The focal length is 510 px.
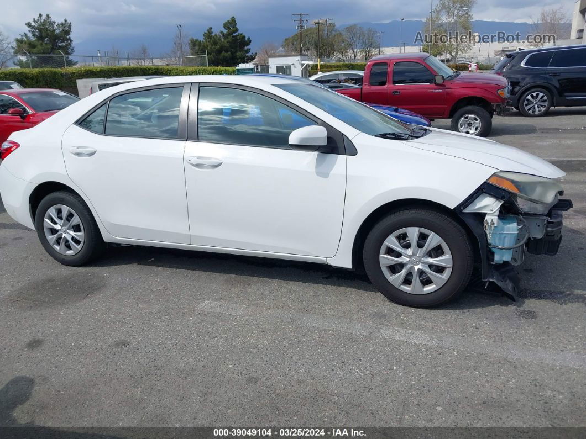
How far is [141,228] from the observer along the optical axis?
4434 mm

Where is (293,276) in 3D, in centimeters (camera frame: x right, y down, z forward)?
(0, 50, 448)

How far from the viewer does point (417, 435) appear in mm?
2506

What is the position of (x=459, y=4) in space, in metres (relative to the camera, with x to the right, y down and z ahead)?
(19.61, -25.31, 60.37)

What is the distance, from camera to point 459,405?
8.86 feet

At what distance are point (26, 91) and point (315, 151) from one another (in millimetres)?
9825

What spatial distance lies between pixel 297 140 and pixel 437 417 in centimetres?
202

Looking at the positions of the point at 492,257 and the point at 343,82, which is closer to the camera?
the point at 492,257

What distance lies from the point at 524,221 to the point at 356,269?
125cm

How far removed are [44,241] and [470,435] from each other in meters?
4.08

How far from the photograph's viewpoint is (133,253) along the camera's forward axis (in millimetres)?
5250

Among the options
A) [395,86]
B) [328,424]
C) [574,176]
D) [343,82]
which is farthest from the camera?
[343,82]

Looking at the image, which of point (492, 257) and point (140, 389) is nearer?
point (140, 389)

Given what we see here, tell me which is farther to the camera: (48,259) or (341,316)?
(48,259)

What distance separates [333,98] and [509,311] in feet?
7.61

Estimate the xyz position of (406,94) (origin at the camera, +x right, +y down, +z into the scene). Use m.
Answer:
(2.63, -2.92, 11.94)

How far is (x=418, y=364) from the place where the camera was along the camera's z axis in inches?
121

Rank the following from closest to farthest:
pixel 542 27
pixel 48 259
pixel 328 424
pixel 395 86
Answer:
pixel 328 424, pixel 48 259, pixel 395 86, pixel 542 27

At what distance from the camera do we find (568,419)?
2.55 meters

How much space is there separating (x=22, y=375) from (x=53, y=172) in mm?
2059

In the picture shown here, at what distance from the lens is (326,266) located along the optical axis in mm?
4734

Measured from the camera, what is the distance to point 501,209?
139 inches

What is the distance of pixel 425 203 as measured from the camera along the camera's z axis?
3.61 m
